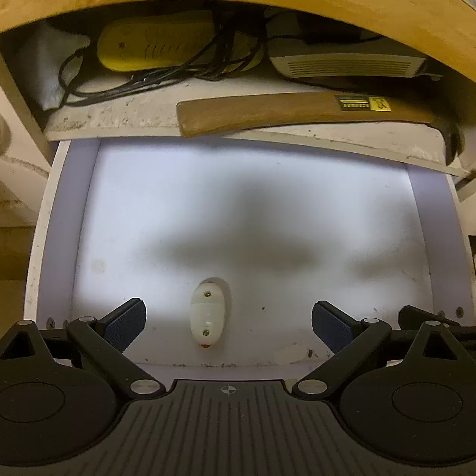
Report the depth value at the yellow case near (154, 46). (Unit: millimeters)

around 191 millimeters

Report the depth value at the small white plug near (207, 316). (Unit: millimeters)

around 237 millimeters

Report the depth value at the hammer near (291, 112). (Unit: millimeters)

around 211 millimeters

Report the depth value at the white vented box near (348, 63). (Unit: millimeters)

around 217 millimeters

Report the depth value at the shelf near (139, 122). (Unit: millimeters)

around 217 millimeters

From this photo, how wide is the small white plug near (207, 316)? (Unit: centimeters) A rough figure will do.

around 3 centimeters

